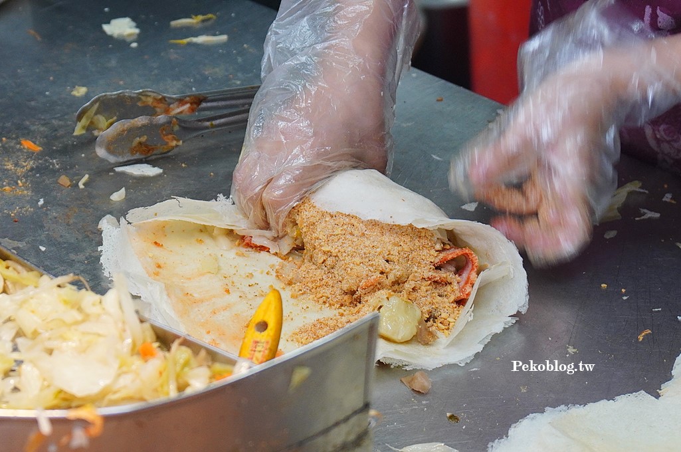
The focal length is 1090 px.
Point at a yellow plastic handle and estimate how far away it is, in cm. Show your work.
Location: (264, 330)
Endpoints: (253, 362), (277, 290)
Apparent size = sqrt((277 - 253)^2 + (362 - 290)^2) = 76 px
Real size: about 3.8 cm
Distance = focal length * real size / apparent size = 1090 * 3.8 / 76 = 54.5 cm
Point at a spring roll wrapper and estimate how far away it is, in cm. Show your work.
Location: (243, 275)
Endpoints: (103, 255), (525, 282)
Apparent size = sqrt((525 - 103)^2 + (282 - 255)^2) = 423 px
Real size: about 28.6 cm
Distance = focal length * real size / apparent size = 1090 * 28.6 / 423 = 73.7 cm
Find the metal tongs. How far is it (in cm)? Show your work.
Location: (159, 119)
Endpoints: (74, 131), (249, 106)
Apparent size = sqrt((249 - 74)^2 + (131 - 106)^2) = 177 px
Real size: about 14.0 cm
Distance = focal length * real size / apparent size = 1090 * 14.0 / 177 = 86.2 cm
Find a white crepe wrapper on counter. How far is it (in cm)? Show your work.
Location: (362, 204)
Endpoints: (100, 224), (525, 282)
Apparent size = sqrt((525 - 100)^2 + (282 - 224)^2) = 429 px
Real size: about 28.8 cm
Distance = focal length * real size / apparent size = 1090 * 28.8 / 429 = 73.2 cm
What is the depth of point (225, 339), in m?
0.690
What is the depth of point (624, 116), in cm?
72.0
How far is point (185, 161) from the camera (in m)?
0.859
